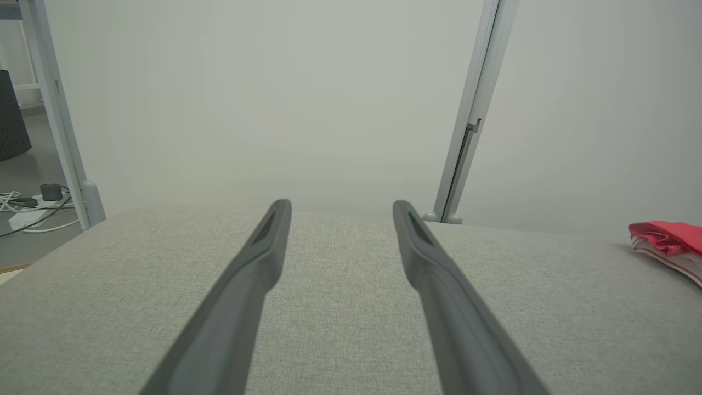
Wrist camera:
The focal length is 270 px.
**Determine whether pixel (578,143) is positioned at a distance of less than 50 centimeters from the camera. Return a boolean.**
False

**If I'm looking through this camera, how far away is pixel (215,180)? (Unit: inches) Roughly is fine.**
29 inches

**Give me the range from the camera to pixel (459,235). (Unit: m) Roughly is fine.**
0.42 meters

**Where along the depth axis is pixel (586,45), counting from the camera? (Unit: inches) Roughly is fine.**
23 inches

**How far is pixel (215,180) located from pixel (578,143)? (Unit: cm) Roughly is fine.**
97 centimeters

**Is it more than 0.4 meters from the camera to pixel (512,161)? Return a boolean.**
True

